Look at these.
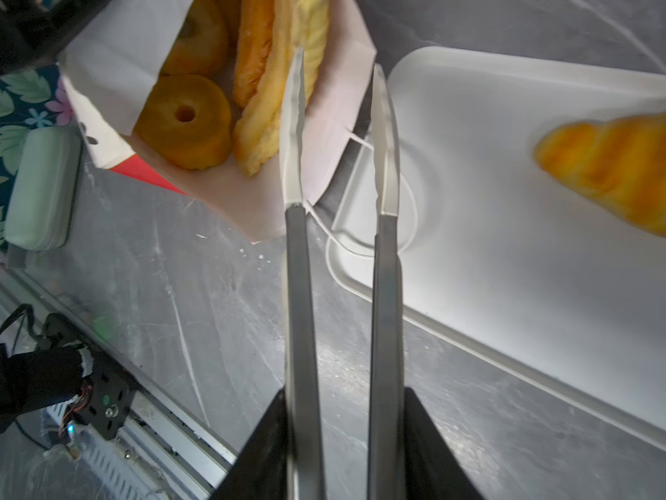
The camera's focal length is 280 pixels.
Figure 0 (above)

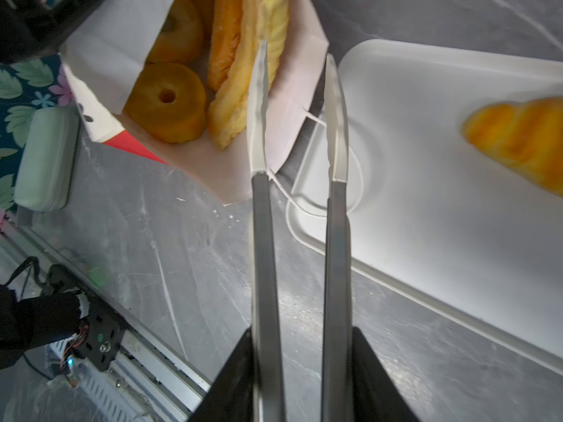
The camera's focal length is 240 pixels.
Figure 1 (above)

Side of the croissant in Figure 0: right.
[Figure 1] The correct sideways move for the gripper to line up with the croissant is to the right.
